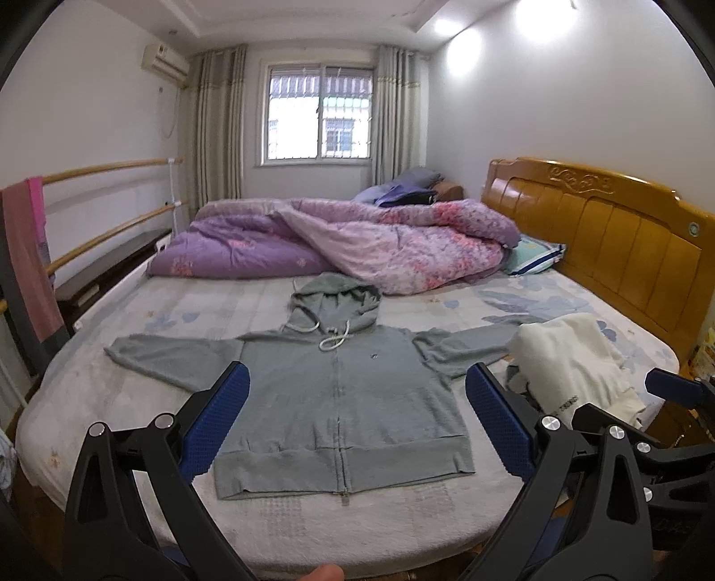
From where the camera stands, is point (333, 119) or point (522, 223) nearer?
point (522, 223)

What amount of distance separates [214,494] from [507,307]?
0.965 meters

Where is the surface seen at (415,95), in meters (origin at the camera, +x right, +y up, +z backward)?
(0.730, 2.510, -2.802)

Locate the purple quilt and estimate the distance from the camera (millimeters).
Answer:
(358,242), 994 millimeters

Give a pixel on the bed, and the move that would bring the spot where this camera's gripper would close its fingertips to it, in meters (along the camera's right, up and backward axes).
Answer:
(134, 313), offset (-0.742, -0.043, -0.540)

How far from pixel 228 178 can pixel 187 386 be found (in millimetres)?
3160

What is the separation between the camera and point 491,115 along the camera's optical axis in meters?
1.800

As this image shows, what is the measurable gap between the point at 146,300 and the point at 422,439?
95.7 centimetres

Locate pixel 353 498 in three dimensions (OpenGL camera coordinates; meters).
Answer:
(-0.008, -0.297, -0.305)

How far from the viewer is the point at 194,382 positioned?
48.3 centimetres

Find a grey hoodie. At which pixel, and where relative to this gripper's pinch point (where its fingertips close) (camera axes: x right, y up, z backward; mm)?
[340, 402], offset (-36, -178, -352)

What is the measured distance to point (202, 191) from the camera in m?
2.861

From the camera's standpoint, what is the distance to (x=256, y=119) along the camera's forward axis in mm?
2748

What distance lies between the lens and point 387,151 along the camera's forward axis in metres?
3.033

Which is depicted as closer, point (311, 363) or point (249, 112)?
point (311, 363)

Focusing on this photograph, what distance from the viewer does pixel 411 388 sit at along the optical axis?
52.2cm

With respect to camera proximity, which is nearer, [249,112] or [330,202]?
[330,202]

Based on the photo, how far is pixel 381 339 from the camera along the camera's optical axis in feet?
2.224

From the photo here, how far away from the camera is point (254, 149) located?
2.896 meters

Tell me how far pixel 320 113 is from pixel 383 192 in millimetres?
1553
